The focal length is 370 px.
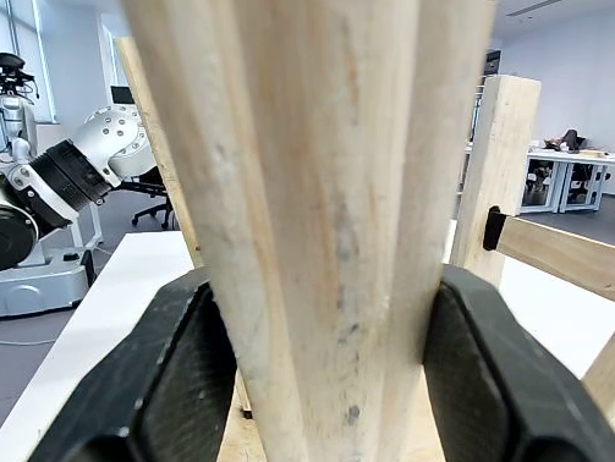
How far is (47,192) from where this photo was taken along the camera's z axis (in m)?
0.351

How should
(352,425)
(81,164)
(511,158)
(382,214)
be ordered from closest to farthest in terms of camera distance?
(382,214) < (352,425) < (511,158) < (81,164)

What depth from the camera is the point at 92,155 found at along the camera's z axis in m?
0.358

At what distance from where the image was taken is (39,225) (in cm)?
35.5

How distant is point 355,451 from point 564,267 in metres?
0.188

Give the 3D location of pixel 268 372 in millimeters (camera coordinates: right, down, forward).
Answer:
(-7, 27, 71)

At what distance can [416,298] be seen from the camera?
67 mm

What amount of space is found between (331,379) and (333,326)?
14mm

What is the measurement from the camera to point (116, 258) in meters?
0.526

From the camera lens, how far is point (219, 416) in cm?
7.4

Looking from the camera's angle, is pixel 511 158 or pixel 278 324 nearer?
pixel 278 324

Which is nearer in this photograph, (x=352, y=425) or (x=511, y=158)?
(x=352, y=425)

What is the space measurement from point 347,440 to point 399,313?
0.036 metres

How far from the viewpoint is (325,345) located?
6.7 centimetres

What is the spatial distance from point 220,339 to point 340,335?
0.079 ft

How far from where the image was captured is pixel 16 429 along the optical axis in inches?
10.58

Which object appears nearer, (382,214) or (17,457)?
(382,214)

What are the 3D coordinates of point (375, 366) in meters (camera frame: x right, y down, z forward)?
(0.014, 0.027, 0.072)

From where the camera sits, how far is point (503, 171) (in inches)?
9.71

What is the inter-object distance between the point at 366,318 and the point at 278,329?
0.051 ft

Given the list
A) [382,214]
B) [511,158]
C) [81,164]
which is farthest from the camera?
[81,164]

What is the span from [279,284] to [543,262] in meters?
0.216

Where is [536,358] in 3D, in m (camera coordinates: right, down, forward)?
(0.035, 0.020, 0.054)
